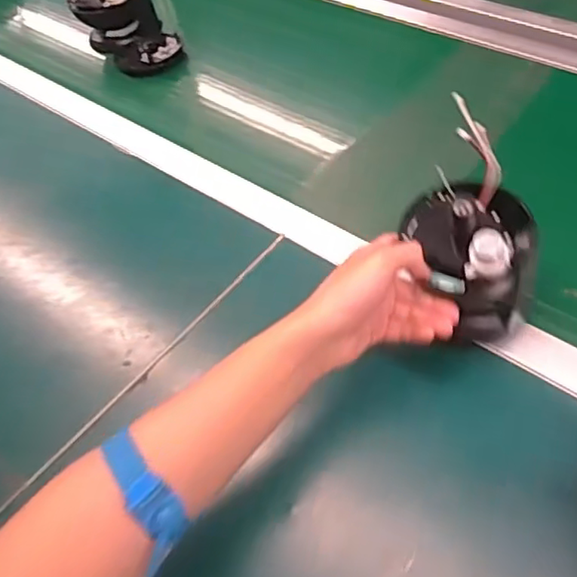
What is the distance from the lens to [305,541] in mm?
491

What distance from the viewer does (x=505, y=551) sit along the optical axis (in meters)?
0.450

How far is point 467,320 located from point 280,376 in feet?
0.608

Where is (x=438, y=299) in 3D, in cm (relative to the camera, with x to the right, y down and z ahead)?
(12.7, 0.8, 50.1)

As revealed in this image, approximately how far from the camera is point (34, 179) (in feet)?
3.402

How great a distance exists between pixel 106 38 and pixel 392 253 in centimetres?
73.0

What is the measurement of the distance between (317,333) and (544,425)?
190 mm

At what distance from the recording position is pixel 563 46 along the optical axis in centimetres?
76.0

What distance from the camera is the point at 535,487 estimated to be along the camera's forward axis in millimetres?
457

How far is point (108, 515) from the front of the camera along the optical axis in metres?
0.436

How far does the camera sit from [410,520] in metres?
0.482

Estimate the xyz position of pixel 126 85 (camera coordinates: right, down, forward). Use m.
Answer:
(-0.258, -0.334, 0.996)

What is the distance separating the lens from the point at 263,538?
0.497m

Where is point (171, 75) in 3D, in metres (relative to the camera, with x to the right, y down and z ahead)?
(-0.188, -0.353, 0.987)

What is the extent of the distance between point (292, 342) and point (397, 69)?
55.6cm

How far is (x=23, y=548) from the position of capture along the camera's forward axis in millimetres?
418
